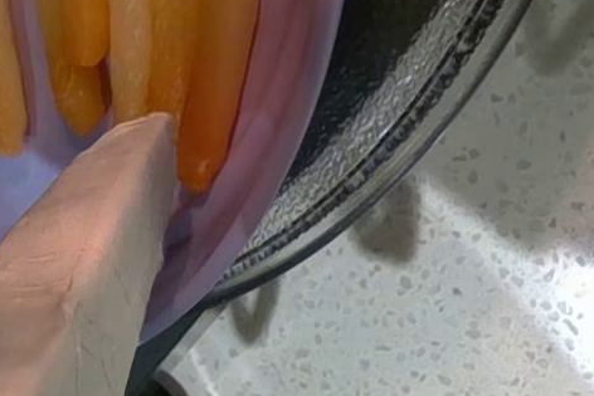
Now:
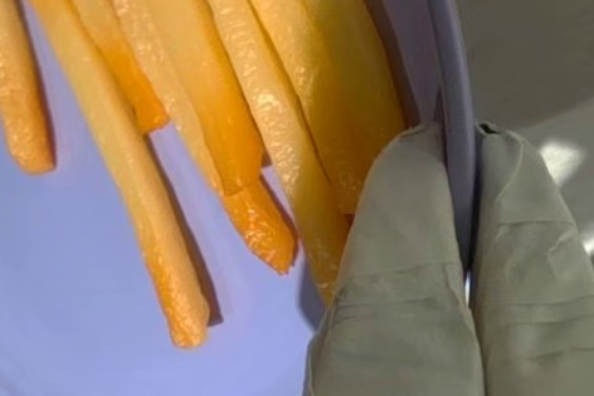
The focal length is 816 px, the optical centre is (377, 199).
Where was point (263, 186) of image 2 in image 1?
moved
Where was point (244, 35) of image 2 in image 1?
moved
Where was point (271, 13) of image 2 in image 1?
moved
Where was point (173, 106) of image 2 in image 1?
moved
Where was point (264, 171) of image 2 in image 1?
moved
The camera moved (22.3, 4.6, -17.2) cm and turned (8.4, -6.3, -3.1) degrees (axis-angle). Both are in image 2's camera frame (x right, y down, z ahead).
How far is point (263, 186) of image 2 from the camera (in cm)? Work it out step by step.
In image 1: it moved, so can't triangulate
Estimated depth ≈ 15.0 cm
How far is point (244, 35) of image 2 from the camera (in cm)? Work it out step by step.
In image 1: it moved, so can't triangulate
Estimated depth ≈ 14.1 cm
